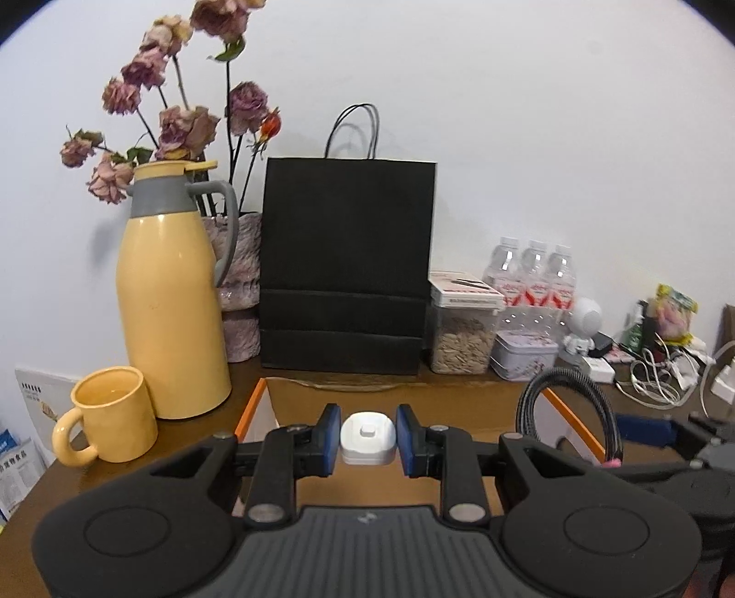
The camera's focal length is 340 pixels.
Input: How far back from the lens is the open cardboard box near <257, 405>? A rough figure will do.
Output: 320 millimetres
Input: Estimate the camera's range to the black paper bag near <345, 276>. A rough figure will do.
Output: 497 millimetres
Input: Compute the depth of the spot at <476, 350> in camera coordinates. A rough figure will do.
Output: 532 millimetres
Input: Along the viewing direction, how far away is the yellow mug near <115, 414>? A rough figure will do.
Output: 273 millimetres
Input: What distance is the small white charger block near <368, 435> from the camera at? A rough figure will do.
Output: 124 millimetres
Input: Would you say the yellow thermos near <170, 299> lies more than 160 millimetres from where the camera is? Reply YES or NO.
Output: YES
Input: What is the distance between the camera and the spot at <582, 195>? A rough figure will do.
Output: 555 millimetres
Input: In terms of depth, which comes first from the camera: the spot at <451, 447> or the spot at <514, 148>?
Output: The spot at <451, 447>
